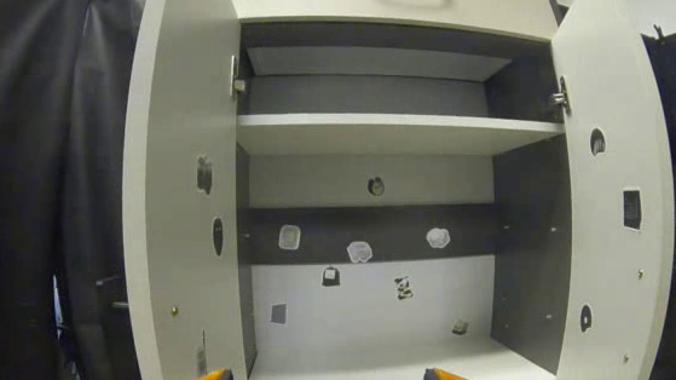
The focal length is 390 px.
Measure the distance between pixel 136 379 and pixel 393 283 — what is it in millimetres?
626

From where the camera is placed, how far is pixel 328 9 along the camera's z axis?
479mm

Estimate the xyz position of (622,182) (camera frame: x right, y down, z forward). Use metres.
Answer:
(0.343, -0.016, 0.376)

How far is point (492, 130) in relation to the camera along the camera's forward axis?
53.0 centimetres

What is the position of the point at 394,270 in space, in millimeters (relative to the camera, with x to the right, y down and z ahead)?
(110, 174, 721)

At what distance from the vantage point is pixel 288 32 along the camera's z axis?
1.696 feet

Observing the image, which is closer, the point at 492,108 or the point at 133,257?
the point at 133,257

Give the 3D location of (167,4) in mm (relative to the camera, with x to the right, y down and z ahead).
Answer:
(-108, -138, 206)

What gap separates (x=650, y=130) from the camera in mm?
323

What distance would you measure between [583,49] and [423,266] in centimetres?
52.7

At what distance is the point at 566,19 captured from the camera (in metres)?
0.448

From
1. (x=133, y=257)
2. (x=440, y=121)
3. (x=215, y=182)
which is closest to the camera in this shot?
(x=133, y=257)

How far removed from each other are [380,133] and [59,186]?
0.663 m

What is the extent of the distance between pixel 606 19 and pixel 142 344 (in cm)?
59.5

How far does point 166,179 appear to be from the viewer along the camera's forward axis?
0.720ft

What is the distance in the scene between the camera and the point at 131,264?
0.181 m

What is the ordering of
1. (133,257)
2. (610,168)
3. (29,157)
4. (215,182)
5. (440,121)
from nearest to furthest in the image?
(133,257)
(215,182)
(610,168)
(440,121)
(29,157)

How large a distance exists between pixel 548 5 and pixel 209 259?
66.6cm

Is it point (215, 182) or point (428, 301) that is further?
point (428, 301)

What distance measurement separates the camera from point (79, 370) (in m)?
0.625

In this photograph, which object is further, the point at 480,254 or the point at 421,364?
the point at 480,254

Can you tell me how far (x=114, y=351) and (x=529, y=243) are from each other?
87.8 cm

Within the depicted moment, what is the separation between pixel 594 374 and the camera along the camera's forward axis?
369 mm
